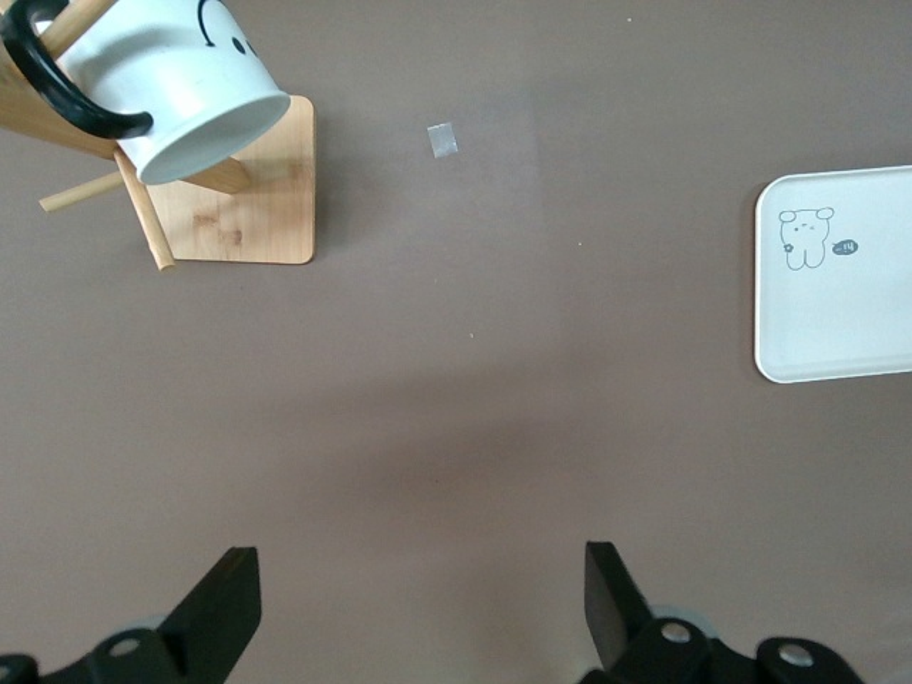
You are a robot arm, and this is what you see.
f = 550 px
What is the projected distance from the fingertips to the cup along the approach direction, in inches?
4.4 inches.
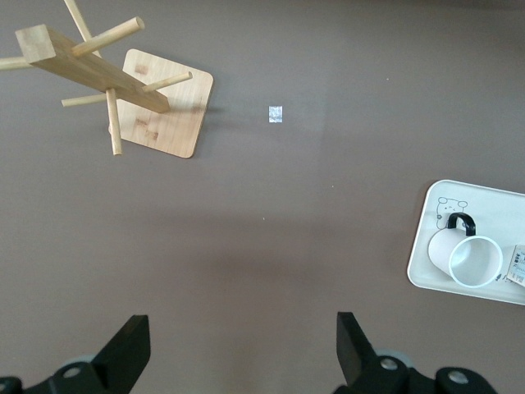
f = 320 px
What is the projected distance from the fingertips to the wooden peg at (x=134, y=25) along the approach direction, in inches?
4.2 inches.
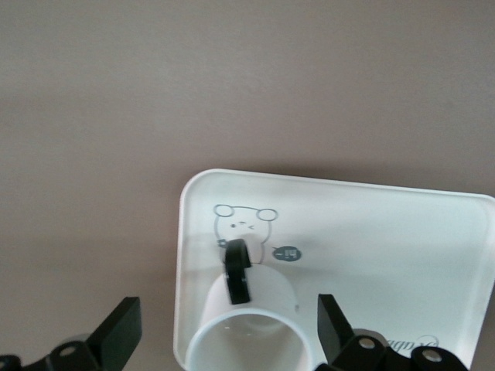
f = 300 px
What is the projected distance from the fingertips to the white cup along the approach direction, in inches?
5.3 inches.
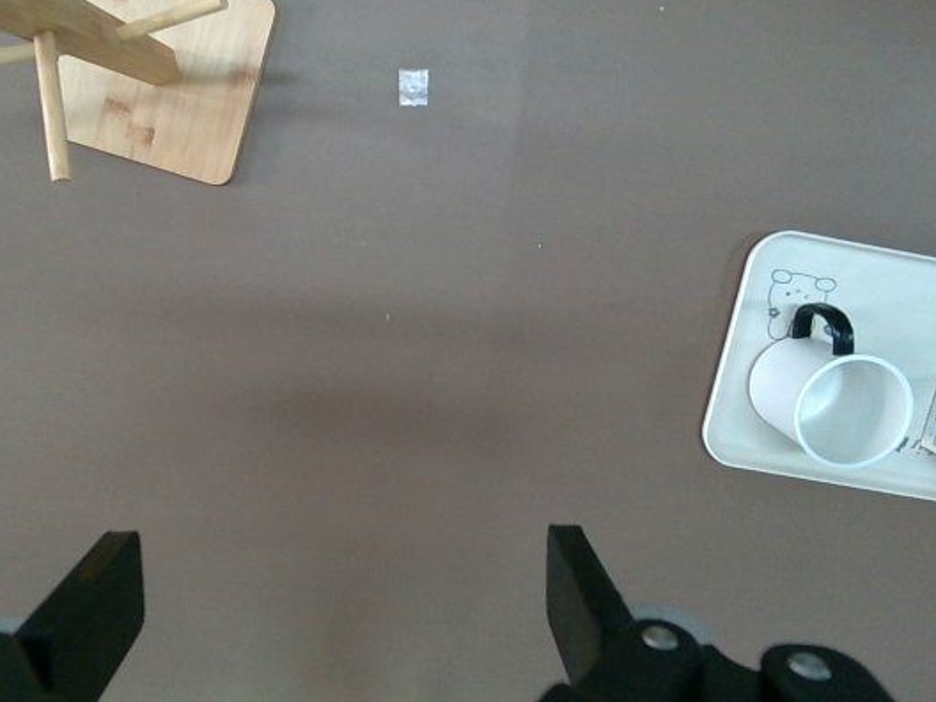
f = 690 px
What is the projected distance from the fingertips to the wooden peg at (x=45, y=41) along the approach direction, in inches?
8.1 inches.
